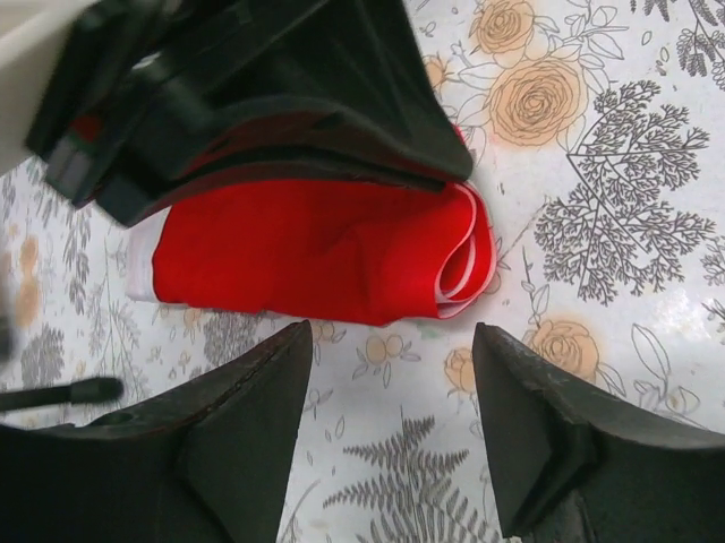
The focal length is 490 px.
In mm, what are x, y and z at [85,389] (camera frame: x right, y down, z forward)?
(-170, 73, 310)

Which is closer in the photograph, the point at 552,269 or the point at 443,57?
the point at 552,269

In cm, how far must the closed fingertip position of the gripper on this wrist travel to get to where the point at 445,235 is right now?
5.5

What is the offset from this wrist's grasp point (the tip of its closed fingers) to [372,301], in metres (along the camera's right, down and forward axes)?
(-0.003, -0.007, 0.066)

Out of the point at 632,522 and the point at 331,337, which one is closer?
the point at 632,522

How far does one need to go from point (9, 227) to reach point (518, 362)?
48.7 cm

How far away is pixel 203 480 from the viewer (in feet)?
0.244

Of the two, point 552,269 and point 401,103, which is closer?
point 401,103

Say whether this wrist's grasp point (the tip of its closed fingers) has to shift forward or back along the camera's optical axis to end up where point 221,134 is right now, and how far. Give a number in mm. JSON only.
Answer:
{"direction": "back", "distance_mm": 53}

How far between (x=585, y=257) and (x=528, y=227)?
0.083 ft

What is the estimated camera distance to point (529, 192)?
19.7 centimetres

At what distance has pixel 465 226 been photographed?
182mm

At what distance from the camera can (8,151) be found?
0.348ft

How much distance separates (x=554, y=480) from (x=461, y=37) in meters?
0.209

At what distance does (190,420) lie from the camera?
7.6 centimetres

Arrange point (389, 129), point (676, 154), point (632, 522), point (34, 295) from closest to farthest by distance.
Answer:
point (632, 522) → point (389, 129) → point (676, 154) → point (34, 295)

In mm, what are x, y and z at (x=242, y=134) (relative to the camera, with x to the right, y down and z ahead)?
(-26, -30, 108)

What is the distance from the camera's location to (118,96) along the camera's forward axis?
9.4cm

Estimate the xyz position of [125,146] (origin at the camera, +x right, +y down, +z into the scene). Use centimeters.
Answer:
(-4.9, -2.6, 10.4)

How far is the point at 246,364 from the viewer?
10.7cm

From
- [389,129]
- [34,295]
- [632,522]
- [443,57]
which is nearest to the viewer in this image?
[632,522]

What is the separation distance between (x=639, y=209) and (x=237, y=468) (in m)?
0.161

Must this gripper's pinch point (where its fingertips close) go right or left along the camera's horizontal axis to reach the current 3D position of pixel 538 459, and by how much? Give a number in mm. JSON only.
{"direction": "right", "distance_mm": 23}

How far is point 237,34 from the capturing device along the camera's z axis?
0.325ft

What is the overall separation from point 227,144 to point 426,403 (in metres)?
0.142

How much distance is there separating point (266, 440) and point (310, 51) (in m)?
0.101

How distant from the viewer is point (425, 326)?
214mm
